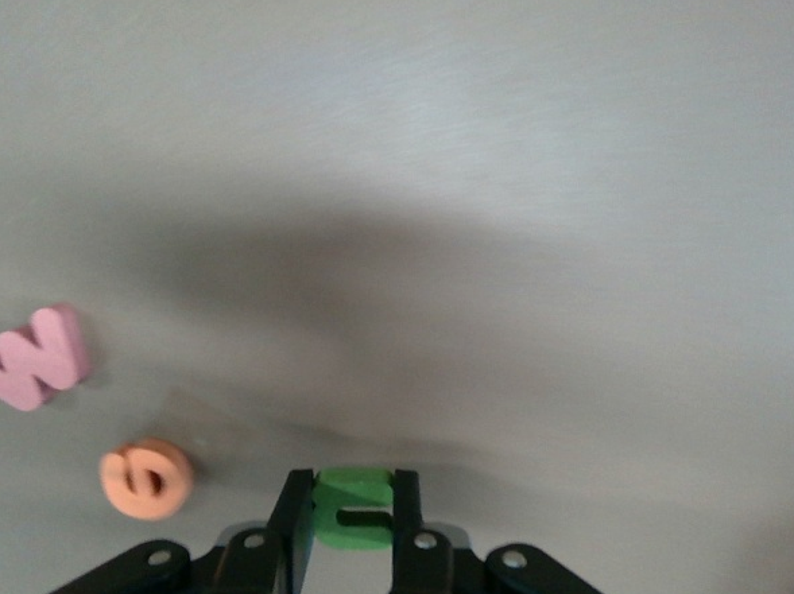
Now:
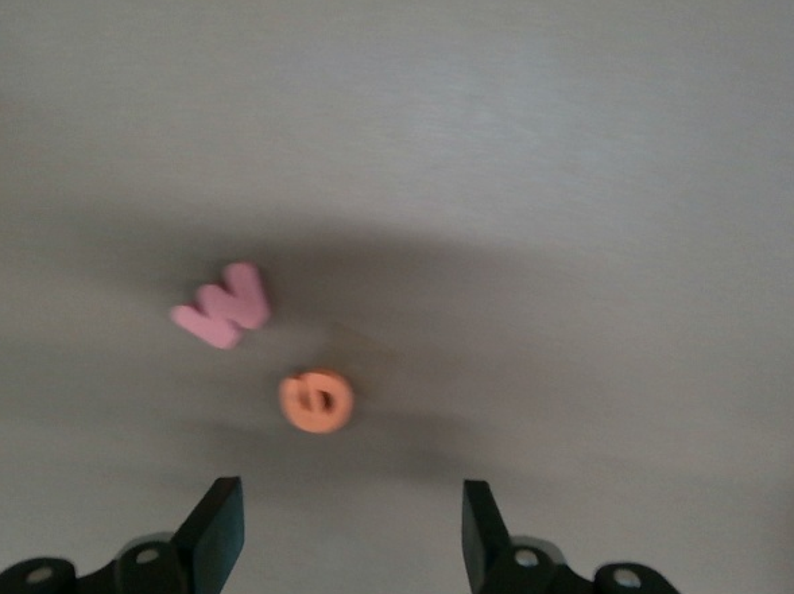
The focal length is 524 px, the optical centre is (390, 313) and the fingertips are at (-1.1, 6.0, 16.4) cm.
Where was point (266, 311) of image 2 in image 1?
[84, 369]
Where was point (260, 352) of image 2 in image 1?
[78, 416]
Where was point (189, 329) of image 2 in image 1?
out of view
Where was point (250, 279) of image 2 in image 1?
[63, 329]
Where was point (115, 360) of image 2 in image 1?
out of view
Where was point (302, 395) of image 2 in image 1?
[126, 475]
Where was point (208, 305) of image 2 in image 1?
[7, 357]
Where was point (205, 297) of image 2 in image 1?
[4, 347]
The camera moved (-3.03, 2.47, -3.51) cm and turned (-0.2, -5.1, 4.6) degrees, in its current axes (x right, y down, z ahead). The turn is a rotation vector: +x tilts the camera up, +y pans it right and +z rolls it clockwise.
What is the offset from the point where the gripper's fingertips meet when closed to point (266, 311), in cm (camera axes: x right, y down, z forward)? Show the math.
In image 1: (84, 369)
Lens distortion: small
With the camera's turn undone = (84, 369) rotated by (0.2, 5.1, -4.6) degrees = (149, 386)
Disparity in x = 149 - 266 = -117 px
Pixels from centre = 149 - 390 = -241 px
Depth = (focal length * move right - pixels from centre * move ahead) / disparity = (524 * (-3.03) - (-241) * (-3.51)) / (-117) = (-1587.72 - 845.91) / (-117) = -2433.63 / (-117) = 20.8 cm
Right of the camera = (x - centre x) * depth / focal length = (266 - 390) * 20.8 / 524 = -4.9 cm
Down from the camera = (y - centre y) * depth / focal length = (311 - 313) * 20.8 / 524 = -0.1 cm
Offset = (right, down, depth) - fingertips = (-4.9, -0.1, 20.8) - (-1.1, 6.0, 16.4) = (-3.8, -6.1, 4.4) cm
Between the fingers? no
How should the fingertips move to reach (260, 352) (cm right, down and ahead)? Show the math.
In image 1: (78, 416)
Lens distortion: small
With the camera's turn undone = (78, 416) rotated by (0.2, 5.1, -4.6) degrees = (147, 431)
Disparity in x = 147 - 260 = -113 px
Pixels from centre = 147 - 390 = -243 px
Depth = (focal length * move right - pixels from centre * move ahead) / disparity = (524 * (-3.03) - (-243) * (-3.51)) / (-113) = (-1587.72 - 852.93) / (-113) = -2440.65 / (-113) = 21.6 cm
Right of the camera = (x - centre x) * depth / focal length = (260 - 390) * 21.6 / 524 = -5.4 cm
Down from the camera = (y - centre y) * depth / focal length = (352 - 313) * 21.6 / 524 = 1.6 cm
Offset = (right, down, depth) - fingertips = (-5.4, 1.6, 21.6) - (-1.1, 6.0, 16.4) = (-4.3, -4.4, 5.2) cm
Between the fingers? no
